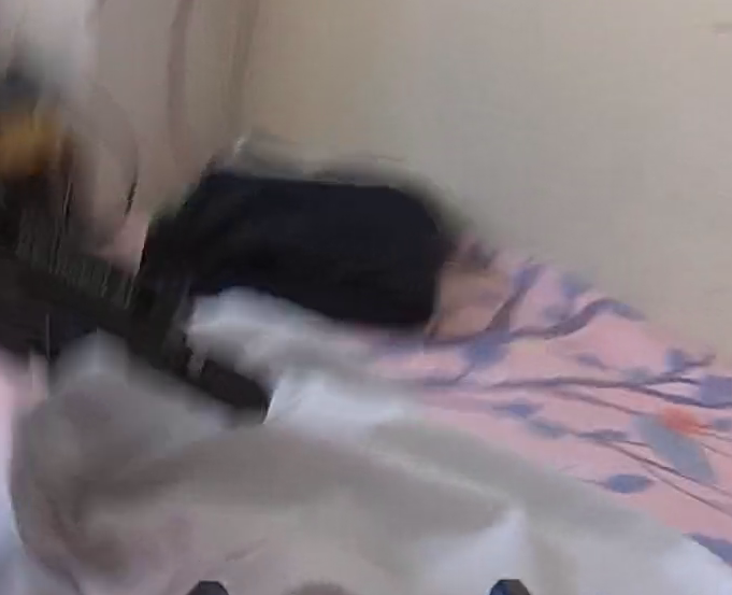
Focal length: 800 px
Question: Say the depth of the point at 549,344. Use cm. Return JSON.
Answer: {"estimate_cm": 44.0}

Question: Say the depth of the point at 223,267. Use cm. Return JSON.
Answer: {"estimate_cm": 43.3}

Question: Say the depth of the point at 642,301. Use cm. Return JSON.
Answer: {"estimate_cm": 48.9}

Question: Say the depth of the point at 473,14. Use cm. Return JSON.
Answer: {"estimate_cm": 55.7}

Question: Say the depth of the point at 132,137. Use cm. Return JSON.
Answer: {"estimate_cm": 75.4}

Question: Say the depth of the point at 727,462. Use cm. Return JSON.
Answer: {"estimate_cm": 34.5}

